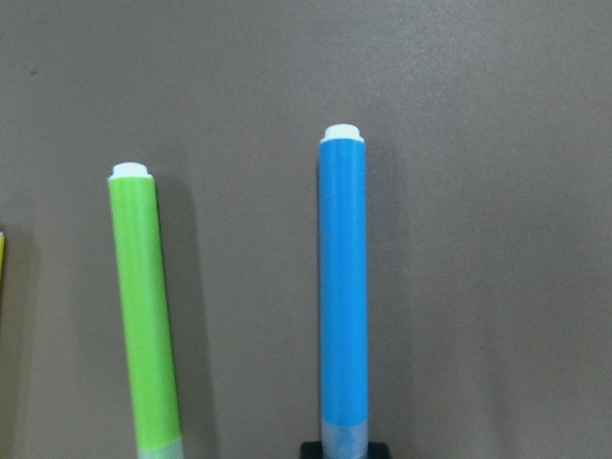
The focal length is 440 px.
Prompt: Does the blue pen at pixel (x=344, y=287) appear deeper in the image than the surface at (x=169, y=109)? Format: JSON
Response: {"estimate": false}

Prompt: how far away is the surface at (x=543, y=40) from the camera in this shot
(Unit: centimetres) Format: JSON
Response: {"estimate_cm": 14.9}

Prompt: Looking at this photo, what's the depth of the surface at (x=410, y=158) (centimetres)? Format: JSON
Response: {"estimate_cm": 15.4}

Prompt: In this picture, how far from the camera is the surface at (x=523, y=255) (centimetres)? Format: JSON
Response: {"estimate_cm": 14.9}

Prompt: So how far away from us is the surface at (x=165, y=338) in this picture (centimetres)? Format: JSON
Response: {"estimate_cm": 16.1}

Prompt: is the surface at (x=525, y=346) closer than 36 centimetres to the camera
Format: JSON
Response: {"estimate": true}

